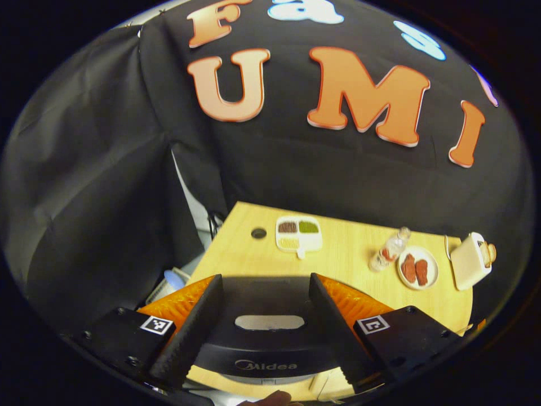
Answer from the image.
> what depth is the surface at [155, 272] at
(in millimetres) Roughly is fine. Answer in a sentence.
The camera is 873 millimetres from the surface at [155, 272].
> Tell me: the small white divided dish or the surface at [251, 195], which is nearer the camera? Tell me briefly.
The small white divided dish, I think.
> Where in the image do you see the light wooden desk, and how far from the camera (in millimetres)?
[347, 264], 516 millimetres
